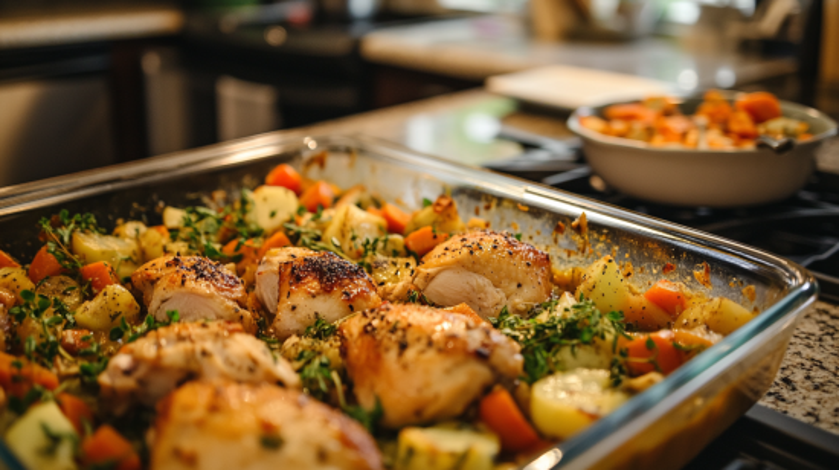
Measure the straight-line distance from the golden potato wedge at column 572, row 402 to the carrot slice at column 507, row 421. 2.6 centimeters
